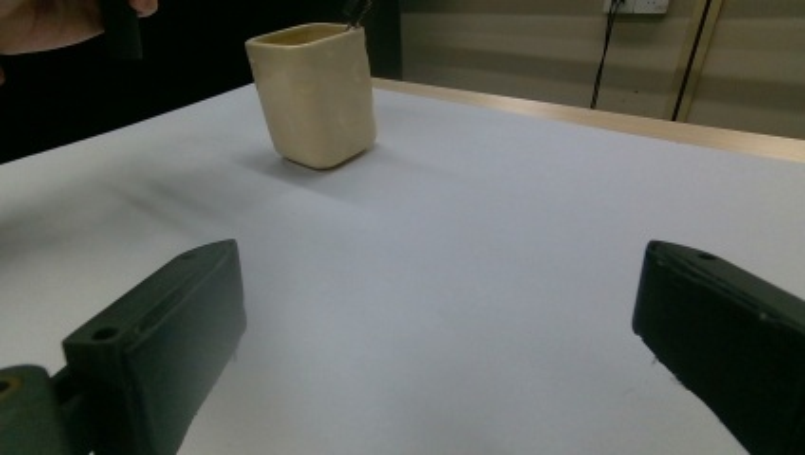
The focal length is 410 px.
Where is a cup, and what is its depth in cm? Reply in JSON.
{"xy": [314, 93], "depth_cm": 33.2}
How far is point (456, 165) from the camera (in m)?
0.359
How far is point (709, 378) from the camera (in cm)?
7.4
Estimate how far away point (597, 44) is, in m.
1.301
